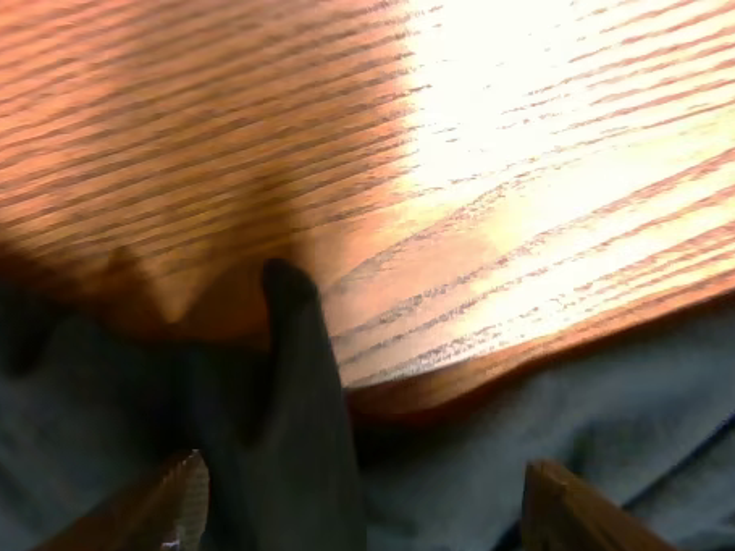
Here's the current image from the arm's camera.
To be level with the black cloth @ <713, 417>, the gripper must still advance 2 in.
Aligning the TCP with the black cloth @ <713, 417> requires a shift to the right.
